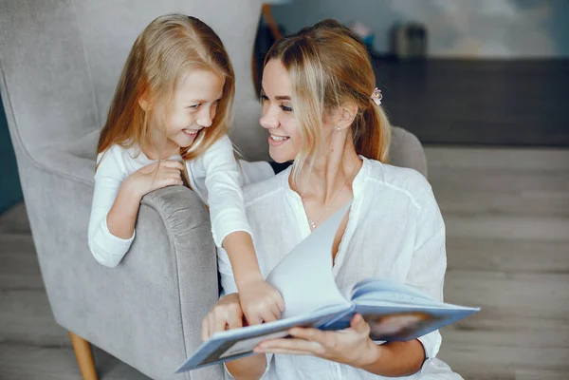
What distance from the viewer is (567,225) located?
2.82m

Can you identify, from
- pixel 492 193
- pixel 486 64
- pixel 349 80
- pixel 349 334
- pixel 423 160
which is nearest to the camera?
pixel 349 334

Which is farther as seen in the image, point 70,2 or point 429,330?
point 70,2

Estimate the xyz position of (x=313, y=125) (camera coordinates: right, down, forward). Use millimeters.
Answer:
(52, -116, 1293)

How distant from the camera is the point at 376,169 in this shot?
1437mm

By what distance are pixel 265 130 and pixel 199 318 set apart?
0.79 m

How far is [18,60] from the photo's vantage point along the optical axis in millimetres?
1639

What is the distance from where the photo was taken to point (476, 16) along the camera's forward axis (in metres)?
5.49

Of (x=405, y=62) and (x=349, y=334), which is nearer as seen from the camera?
(x=349, y=334)

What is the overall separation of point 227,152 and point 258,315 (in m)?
0.49

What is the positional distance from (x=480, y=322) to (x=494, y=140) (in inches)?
70.3

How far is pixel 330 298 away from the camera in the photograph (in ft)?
3.22

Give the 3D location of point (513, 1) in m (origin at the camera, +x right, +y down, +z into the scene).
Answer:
(1.73, -1.42, 5.40)

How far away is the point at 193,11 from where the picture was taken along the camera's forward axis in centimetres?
203

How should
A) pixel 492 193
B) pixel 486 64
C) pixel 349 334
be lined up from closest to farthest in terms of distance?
1. pixel 349 334
2. pixel 492 193
3. pixel 486 64

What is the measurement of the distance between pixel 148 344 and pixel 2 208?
1814 millimetres

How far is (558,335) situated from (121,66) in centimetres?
149

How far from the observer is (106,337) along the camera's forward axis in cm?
166

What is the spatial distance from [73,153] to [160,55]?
1.46 ft

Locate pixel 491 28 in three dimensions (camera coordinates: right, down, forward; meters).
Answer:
(1.60, -1.24, 5.52)

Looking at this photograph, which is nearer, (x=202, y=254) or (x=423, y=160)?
(x=202, y=254)

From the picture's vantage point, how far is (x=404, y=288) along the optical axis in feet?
3.40

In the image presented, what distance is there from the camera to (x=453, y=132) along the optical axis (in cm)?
393
